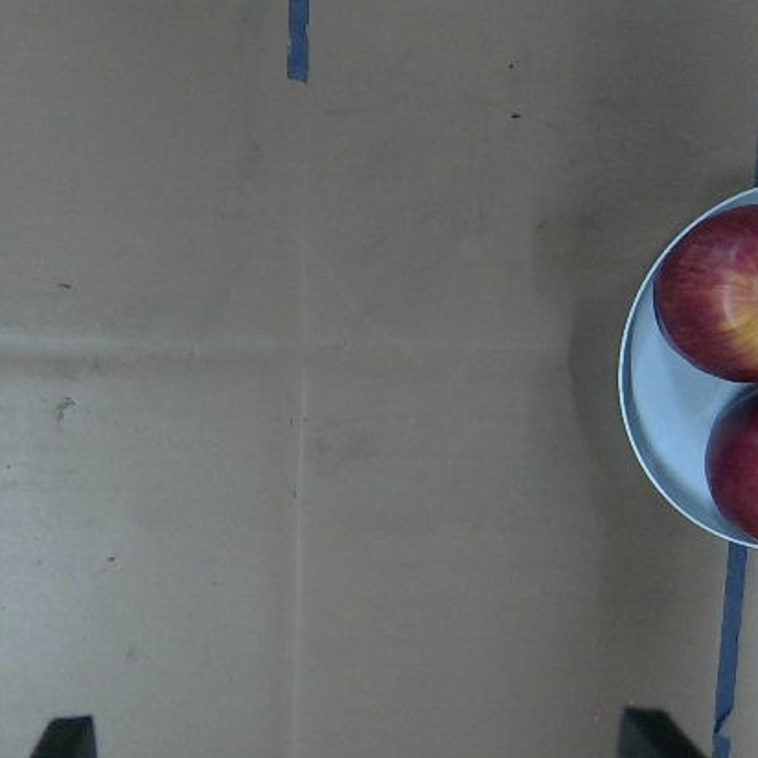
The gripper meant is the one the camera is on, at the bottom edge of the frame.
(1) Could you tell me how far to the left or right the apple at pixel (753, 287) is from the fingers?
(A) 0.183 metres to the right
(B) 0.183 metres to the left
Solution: (A)
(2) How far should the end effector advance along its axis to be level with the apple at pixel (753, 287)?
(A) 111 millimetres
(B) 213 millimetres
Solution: (B)
